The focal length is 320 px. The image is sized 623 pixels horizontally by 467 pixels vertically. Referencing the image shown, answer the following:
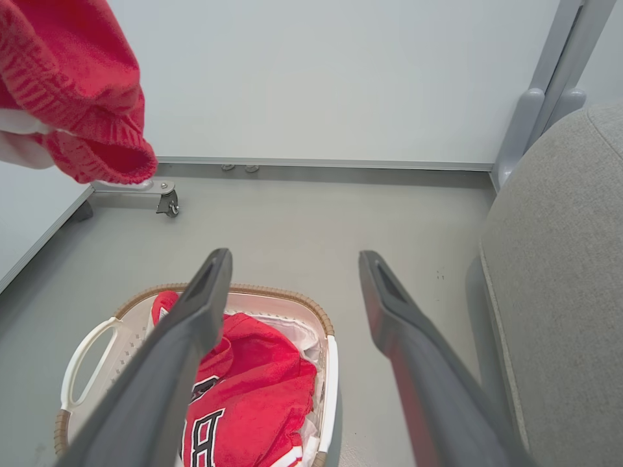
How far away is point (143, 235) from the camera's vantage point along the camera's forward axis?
0.729 metres

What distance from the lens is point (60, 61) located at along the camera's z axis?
10.8 centimetres

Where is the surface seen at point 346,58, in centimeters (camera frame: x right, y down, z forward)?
(6.3, -32.1, 58.9)

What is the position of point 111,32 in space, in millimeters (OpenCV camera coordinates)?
(-84, -85, 124)

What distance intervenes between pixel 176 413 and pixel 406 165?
0.734 m

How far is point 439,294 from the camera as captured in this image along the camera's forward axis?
577 millimetres

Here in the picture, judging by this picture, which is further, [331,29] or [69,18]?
[331,29]

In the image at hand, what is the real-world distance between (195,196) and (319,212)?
0.338m

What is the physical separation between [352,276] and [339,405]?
227 millimetres

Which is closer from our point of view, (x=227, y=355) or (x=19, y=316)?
(x=227, y=355)

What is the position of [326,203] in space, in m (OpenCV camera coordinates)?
(0.035, -0.069, 0.761)

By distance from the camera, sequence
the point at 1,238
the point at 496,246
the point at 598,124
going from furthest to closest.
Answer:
the point at 1,238 → the point at 496,246 → the point at 598,124

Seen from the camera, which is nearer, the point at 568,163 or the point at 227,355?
the point at 568,163

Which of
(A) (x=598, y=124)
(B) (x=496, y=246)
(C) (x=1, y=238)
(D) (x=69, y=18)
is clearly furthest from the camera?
(C) (x=1, y=238)

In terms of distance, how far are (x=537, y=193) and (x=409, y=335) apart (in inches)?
14.31

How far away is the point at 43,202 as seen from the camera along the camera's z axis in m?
0.617

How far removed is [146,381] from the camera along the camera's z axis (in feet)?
0.196

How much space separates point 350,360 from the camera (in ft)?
1.648

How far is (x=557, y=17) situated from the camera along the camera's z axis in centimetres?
50.9

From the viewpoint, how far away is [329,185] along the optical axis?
809 mm

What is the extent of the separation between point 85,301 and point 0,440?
0.835ft

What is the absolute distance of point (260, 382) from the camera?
0.364 m

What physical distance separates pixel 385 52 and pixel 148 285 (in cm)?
63.4
